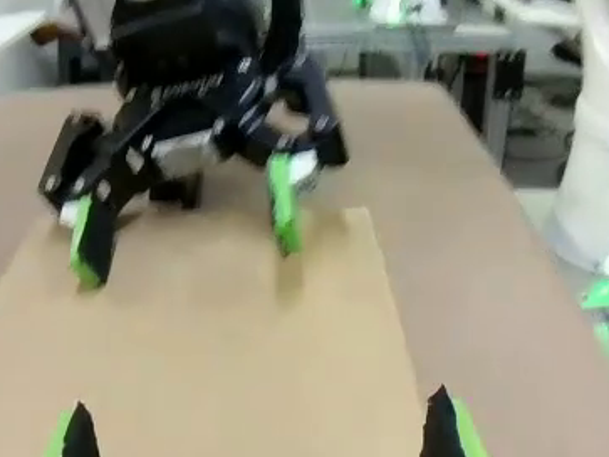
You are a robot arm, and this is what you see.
Input: Is it the point at (465, 210) or the point at (455, 434) that's farther from the camera?
Output: The point at (465, 210).
Input: What is the direct line distance between the point at (453, 237) and the point at (465, 210)?
Output: About 0.044 m.
Input: Where along the depth axis is the point at (324, 31), counting from the camera?
Output: About 1.546 m.
Input: Is the point at (541, 224) set back farther from the camera than the point at (453, 237)?
Output: Yes.
Input: is the point at (433, 346) further away than 0.8 m from cam
Output: No.
